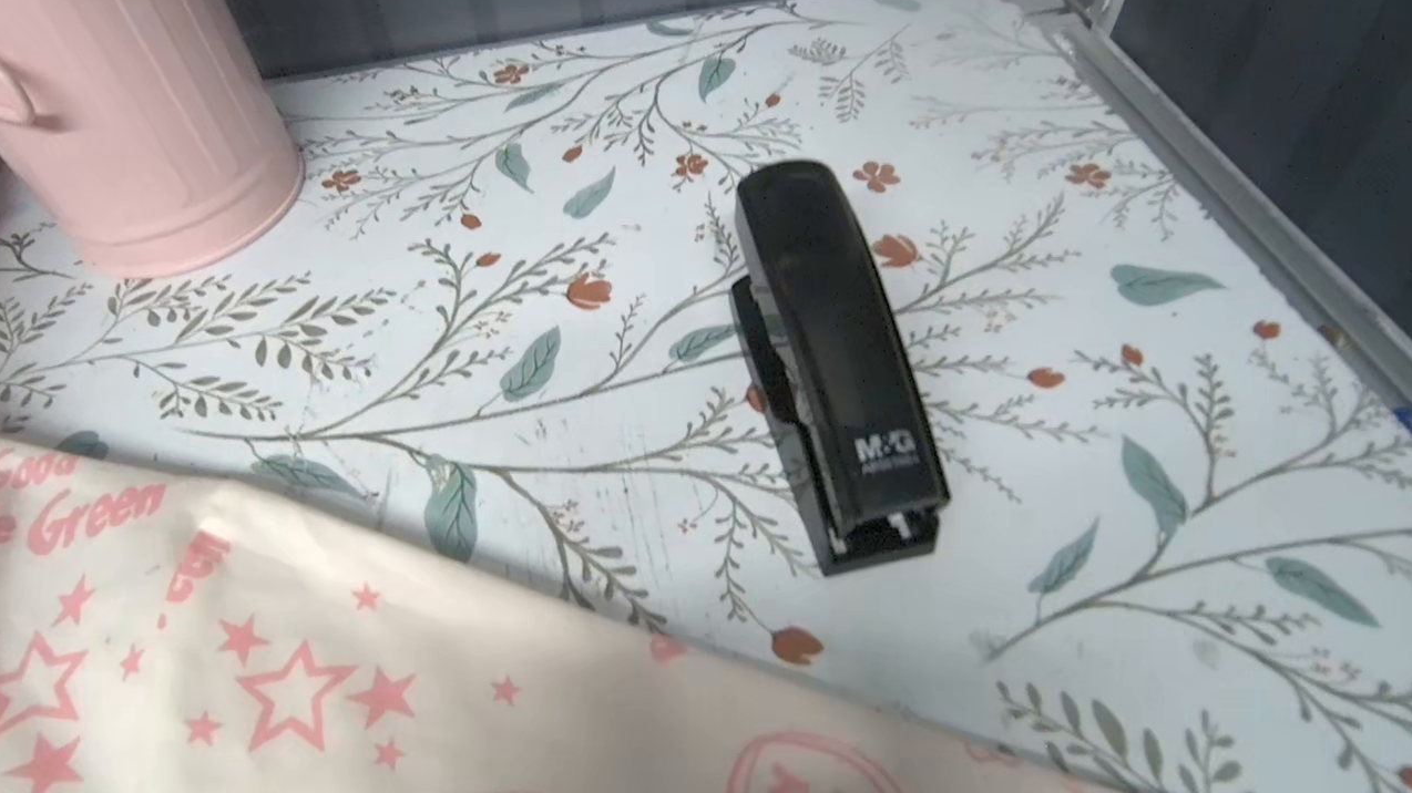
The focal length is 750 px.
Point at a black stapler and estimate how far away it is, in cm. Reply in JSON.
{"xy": [839, 363], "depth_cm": 18.5}
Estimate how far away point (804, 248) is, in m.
0.199
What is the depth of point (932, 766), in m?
0.158
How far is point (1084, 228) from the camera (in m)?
0.269
